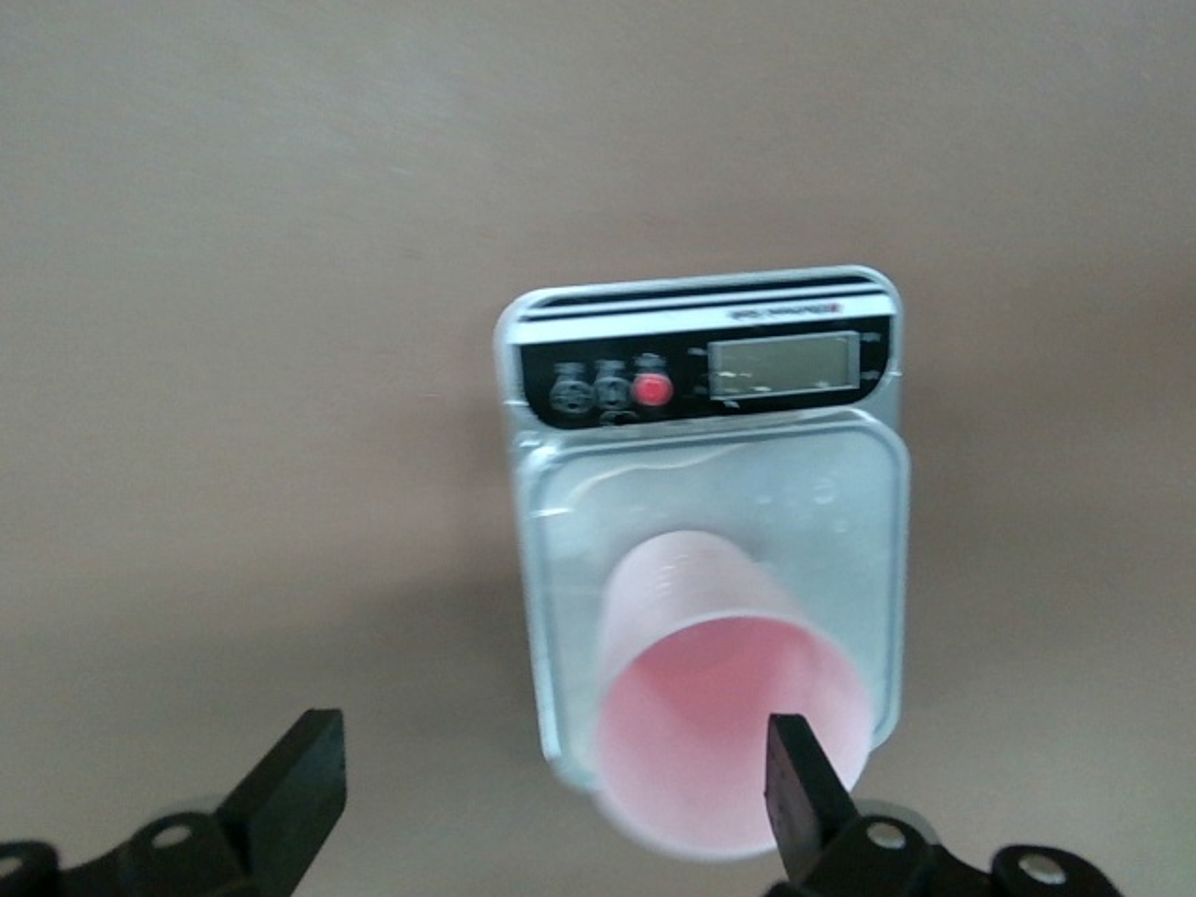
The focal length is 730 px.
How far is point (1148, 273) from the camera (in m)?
0.292
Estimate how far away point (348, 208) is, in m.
0.256
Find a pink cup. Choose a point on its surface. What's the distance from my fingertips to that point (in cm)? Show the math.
Where the fingertips would meet: at (558, 730), depth ≈ 16.4 cm
Pink cup: at (666, 785), depth ≈ 21.2 cm
Forward = object depth - fingertip depth = 21.2 - 16.4 = 4.8 cm
Right of the fingertips ≈ 2.9 cm
Down from the fingertips ≈ 3.5 cm
Distance = √(forward² + right² + down²) = √(4.8² + 2.9² + 3.5²) = 6.6 cm
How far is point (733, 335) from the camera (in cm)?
25.8
